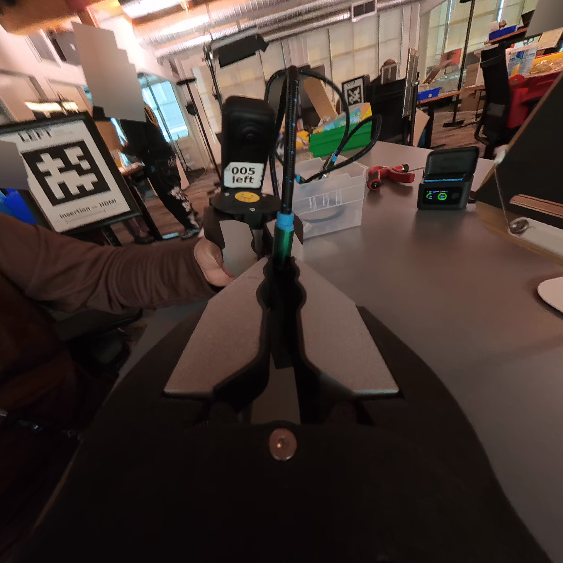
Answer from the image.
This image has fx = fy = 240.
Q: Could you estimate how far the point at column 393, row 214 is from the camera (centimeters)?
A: 46.1 centimeters
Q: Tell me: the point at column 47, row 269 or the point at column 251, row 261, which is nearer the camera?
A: the point at column 251, row 261
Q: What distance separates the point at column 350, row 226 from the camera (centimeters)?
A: 45.2 centimeters
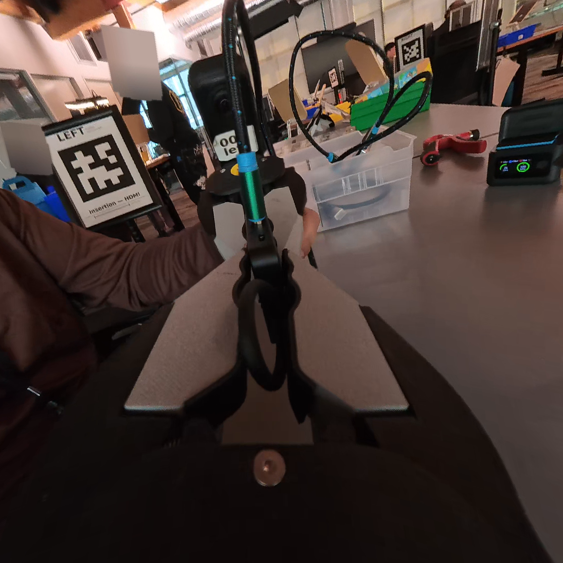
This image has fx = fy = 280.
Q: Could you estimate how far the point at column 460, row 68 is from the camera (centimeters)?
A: 166.8 centimeters
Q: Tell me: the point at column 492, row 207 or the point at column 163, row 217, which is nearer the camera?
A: the point at column 492, row 207
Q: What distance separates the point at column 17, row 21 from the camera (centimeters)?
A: 362.0 centimeters
